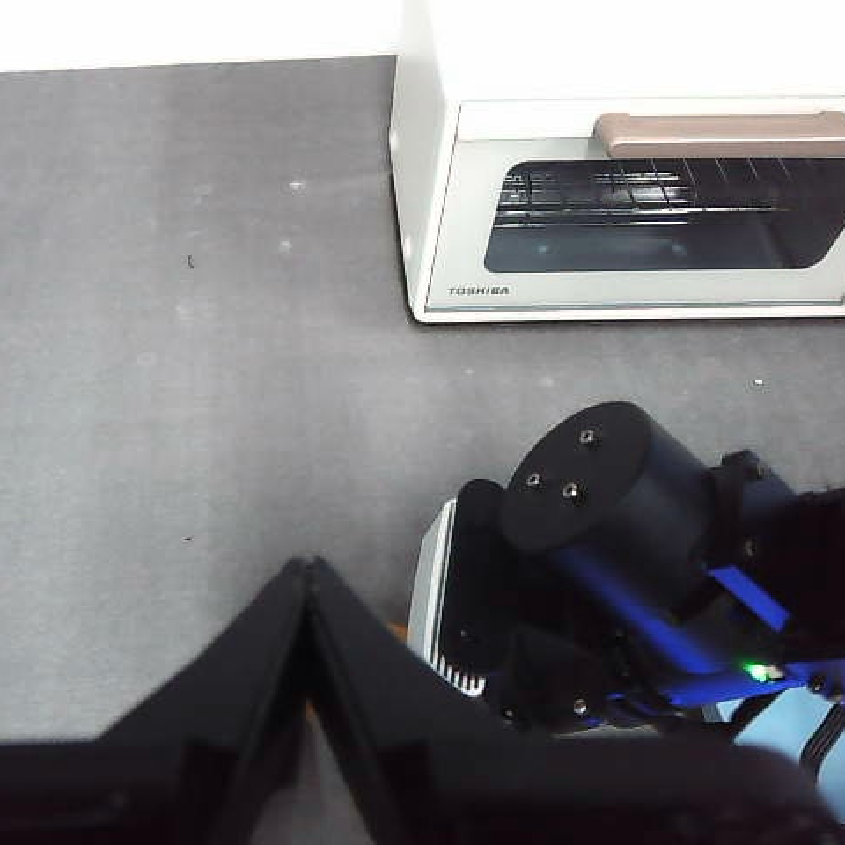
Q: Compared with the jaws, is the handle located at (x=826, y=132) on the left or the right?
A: Right
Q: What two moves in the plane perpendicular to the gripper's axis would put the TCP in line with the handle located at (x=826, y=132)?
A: 26.6 centimeters to the right, then 6.7 centimeters up
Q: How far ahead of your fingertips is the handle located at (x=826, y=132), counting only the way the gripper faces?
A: About 33.2 centimeters
